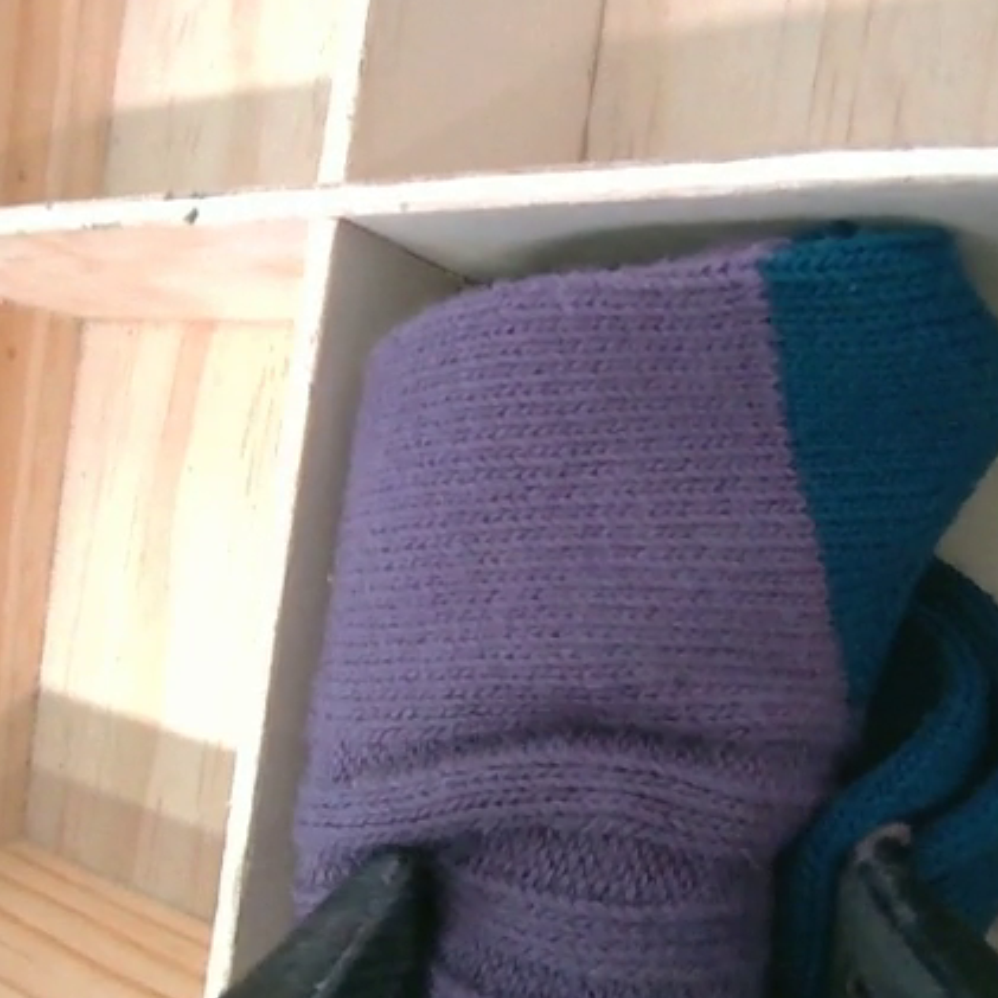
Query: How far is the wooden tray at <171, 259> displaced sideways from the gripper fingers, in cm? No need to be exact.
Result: left: 6cm
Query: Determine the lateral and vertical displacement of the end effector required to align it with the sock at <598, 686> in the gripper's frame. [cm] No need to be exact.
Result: left: 0cm; up: 3cm
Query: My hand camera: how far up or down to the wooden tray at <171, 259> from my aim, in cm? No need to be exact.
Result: up: 5cm
